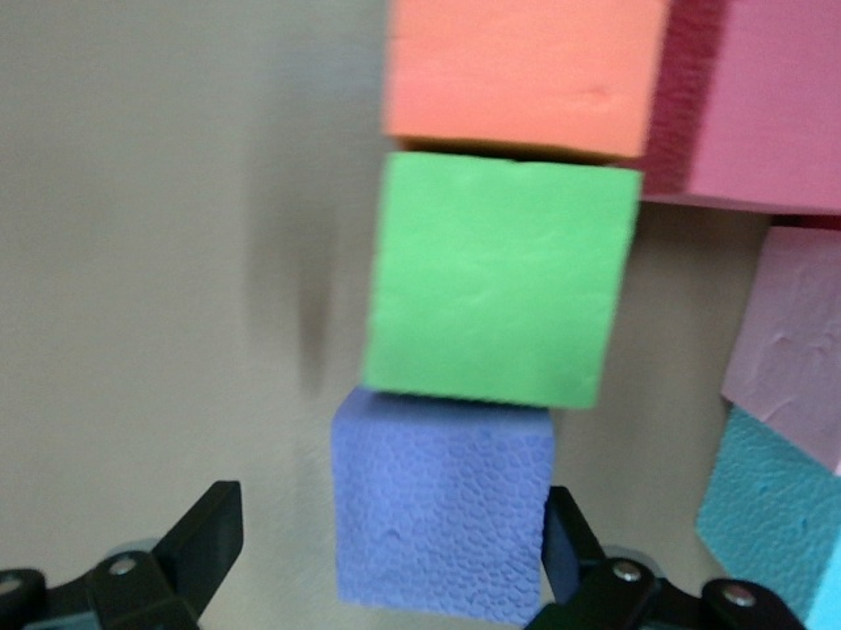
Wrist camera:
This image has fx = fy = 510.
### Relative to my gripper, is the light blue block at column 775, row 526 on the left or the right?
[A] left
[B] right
[B] right

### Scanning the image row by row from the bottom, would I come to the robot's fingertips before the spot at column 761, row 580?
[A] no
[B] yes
[A] no

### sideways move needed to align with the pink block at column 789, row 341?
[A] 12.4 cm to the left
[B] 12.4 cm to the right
[B] 12.4 cm to the right

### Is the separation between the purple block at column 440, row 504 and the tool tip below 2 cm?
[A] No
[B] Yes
[A] No

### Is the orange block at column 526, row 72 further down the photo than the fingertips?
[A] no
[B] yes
[A] no

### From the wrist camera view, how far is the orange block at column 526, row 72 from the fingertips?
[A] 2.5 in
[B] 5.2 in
[B] 5.2 in

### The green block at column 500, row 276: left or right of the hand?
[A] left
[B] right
[B] right

